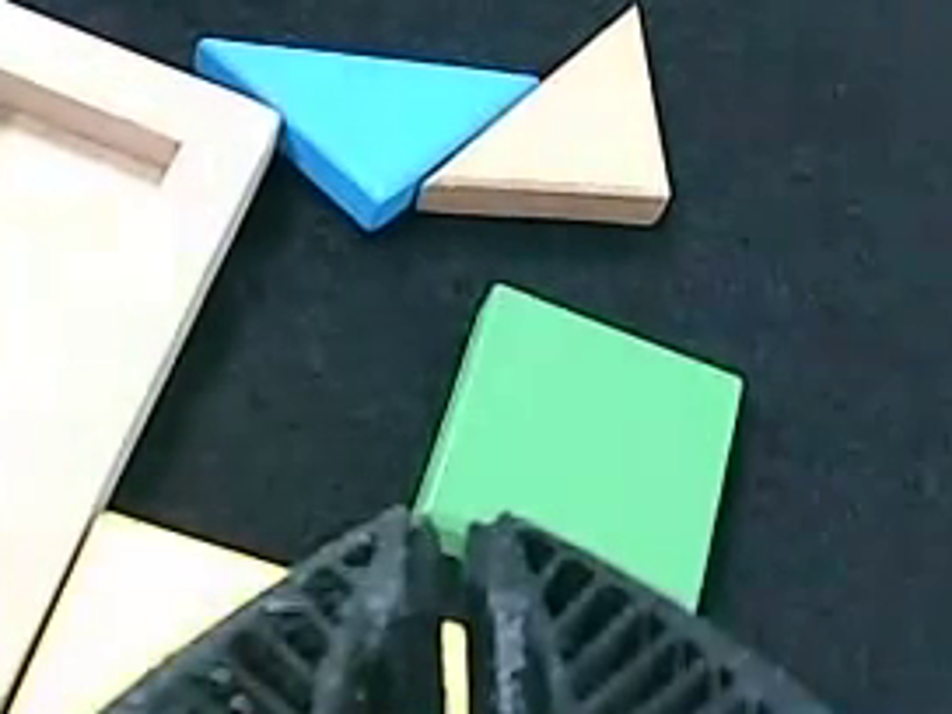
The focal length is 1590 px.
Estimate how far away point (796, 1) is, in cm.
24.4
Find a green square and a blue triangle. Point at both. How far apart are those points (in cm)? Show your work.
Green square: at (586, 446), depth ≈ 18.8 cm
Blue triangle: at (365, 110), depth ≈ 20.4 cm
Gap in the image plane ≈ 5.0 cm
Depth gap = 20.4 − 18.8 = 1.6 cm
Distance = √(gap in the image plane² + depth gap²) = √(5.0² + 1.6²) = 5.2 cm
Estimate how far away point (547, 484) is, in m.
0.184
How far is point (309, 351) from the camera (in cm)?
19.5
